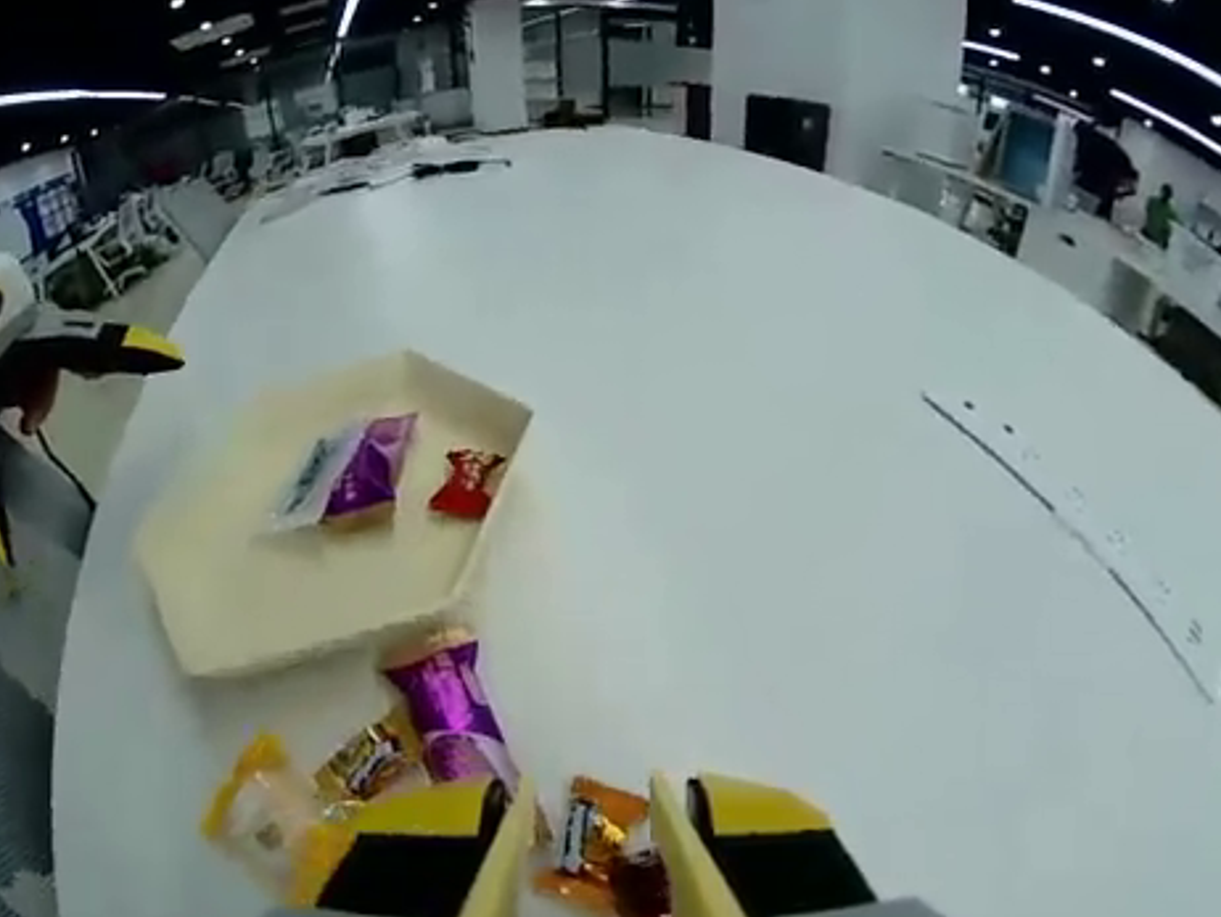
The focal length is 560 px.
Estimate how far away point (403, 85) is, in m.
4.130
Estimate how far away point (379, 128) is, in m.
3.889
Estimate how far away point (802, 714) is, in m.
0.193
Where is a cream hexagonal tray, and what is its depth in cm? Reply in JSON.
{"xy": [252, 598], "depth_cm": 23.0}
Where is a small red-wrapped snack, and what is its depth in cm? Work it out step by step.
Location: (463, 495)
Edges: (454, 515), (478, 451)
Apparent span = sqrt((478 - 454)**2 + (515 - 451)**2) = 68 px
Actual span ~ 3.3 cm
Depth = focal length * actual span / apparent span = 560 * 3.3 / 68 = 27.2 cm
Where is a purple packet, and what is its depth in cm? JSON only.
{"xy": [363, 492], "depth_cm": 24.9}
